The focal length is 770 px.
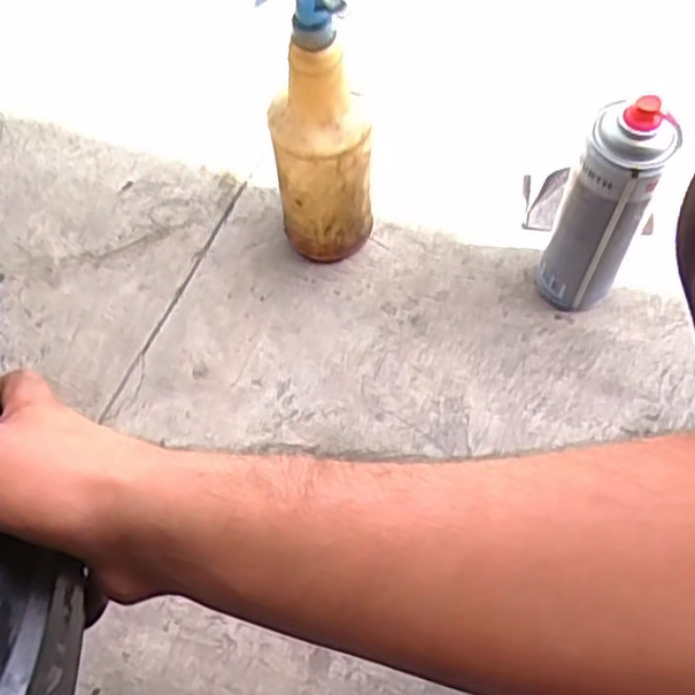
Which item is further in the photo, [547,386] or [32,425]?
[547,386]

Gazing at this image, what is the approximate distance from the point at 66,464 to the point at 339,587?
4.10 inches

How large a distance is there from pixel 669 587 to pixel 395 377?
0.44 metres

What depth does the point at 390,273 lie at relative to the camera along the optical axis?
2.341 feet

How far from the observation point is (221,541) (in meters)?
0.26

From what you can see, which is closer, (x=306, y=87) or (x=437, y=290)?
(x=306, y=87)

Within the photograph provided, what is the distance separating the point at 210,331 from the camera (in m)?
0.69

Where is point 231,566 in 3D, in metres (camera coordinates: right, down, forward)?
(-0.040, 0.075, 0.263)

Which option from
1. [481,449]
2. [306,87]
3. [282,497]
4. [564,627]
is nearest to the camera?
[564,627]

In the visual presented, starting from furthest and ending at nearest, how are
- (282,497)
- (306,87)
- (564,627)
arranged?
(306,87), (282,497), (564,627)

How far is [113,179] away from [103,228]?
55 mm

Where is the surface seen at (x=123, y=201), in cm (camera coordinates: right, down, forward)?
(-22.1, -14.4, 75.0)

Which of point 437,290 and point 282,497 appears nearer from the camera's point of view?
point 282,497

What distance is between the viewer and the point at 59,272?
0.71 meters

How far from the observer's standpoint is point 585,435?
0.64 m

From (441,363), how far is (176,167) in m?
0.33

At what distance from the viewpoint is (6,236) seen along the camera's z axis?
73.4 centimetres

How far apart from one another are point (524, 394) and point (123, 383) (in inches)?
13.56

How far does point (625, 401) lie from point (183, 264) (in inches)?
16.10

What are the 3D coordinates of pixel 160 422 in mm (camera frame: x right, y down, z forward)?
(-159, 63, 650)

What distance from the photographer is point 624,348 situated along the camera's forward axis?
2.190 feet

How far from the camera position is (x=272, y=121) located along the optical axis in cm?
59.0

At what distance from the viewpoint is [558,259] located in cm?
64.2
